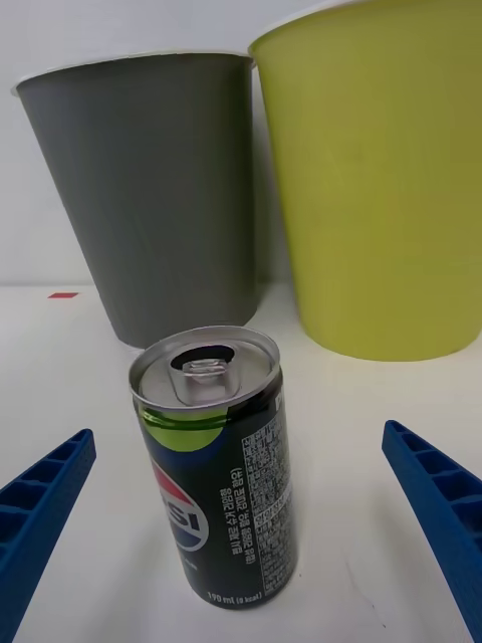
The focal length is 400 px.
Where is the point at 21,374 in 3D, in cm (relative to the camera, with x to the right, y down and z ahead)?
(-20.0, 4.6, 36.4)

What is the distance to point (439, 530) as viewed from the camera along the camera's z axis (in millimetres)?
101

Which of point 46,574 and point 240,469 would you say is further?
point 46,574

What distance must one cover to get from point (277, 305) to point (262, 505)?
0.308 metres

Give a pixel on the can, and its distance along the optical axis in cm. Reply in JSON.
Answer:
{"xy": [215, 473], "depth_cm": 12.4}

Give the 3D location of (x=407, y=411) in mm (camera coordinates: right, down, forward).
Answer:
(110, 56, 253)

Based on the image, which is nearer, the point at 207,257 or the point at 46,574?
the point at 46,574

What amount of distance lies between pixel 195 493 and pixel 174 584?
74 millimetres

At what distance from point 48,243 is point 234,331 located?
1.726 feet

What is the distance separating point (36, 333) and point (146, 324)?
0.560 feet

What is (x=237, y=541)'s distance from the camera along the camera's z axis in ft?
0.451

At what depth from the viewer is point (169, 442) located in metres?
0.121

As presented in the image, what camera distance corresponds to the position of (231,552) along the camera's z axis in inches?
5.48

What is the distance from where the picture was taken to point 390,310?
0.285 meters

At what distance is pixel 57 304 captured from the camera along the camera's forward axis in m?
0.526

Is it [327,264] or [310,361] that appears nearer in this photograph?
[327,264]

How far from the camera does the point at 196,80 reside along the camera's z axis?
269 mm

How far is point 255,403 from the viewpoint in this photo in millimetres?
119
